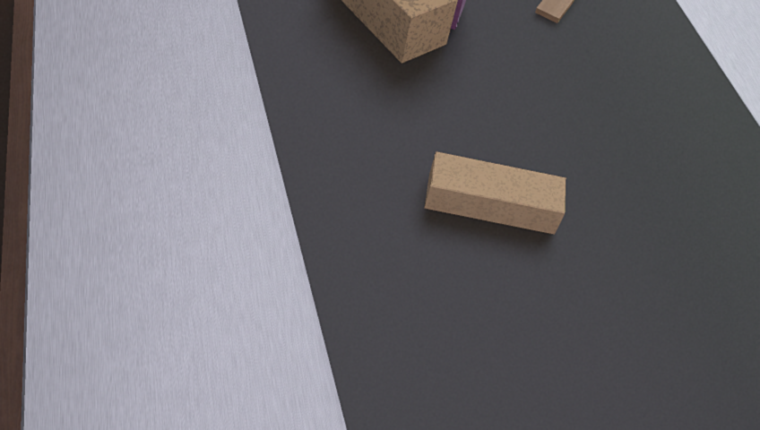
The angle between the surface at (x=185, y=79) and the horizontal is 0 degrees.
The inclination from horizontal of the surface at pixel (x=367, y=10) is 90 degrees.
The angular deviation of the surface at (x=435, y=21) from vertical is 0 degrees.
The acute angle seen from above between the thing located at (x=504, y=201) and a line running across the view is 8 degrees.
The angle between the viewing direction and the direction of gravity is 37 degrees.
